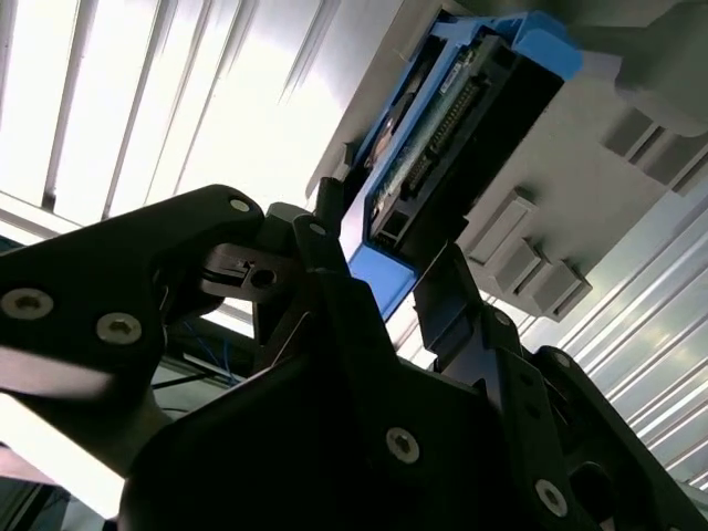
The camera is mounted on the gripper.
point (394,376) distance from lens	7.7cm
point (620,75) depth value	13.6cm
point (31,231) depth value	31.1cm
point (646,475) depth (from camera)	8.9cm
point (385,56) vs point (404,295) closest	Point (404,295)
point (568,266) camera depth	30.5cm
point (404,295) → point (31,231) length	30.2cm
